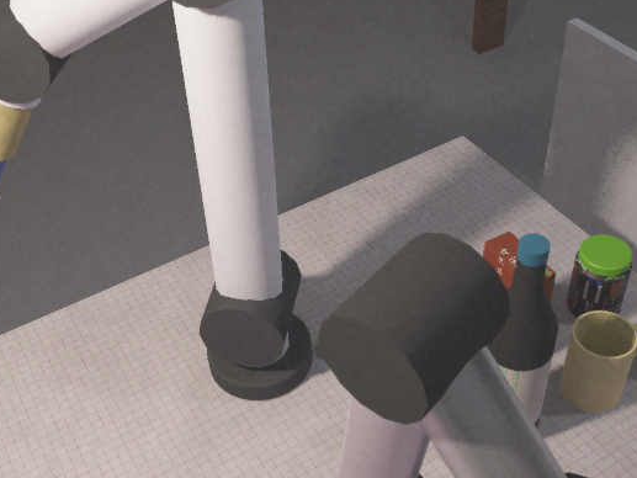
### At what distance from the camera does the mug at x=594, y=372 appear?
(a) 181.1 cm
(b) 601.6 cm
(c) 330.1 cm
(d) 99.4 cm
(d)

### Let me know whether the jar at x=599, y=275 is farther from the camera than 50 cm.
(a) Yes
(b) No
(a)

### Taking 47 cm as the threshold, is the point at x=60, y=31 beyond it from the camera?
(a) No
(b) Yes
(b)

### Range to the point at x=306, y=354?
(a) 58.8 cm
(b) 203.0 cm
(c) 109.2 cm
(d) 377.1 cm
(c)

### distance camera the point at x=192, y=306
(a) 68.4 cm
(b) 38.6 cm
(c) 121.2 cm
(c)

